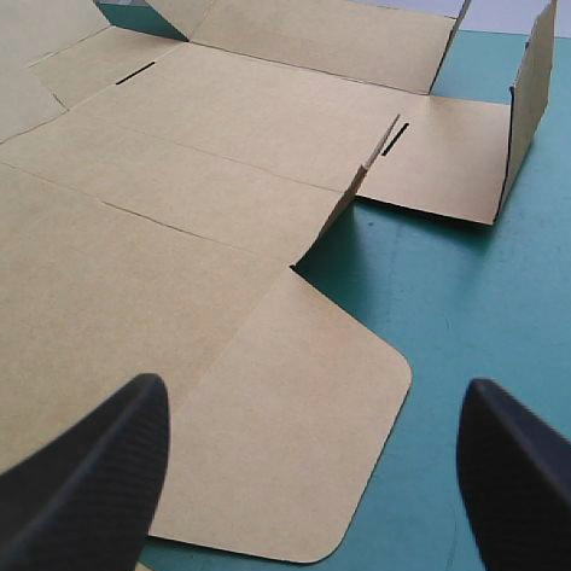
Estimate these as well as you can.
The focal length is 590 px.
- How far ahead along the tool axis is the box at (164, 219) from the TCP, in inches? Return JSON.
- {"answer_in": 11.9}
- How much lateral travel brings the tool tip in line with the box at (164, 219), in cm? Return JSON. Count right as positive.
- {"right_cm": -10.3}
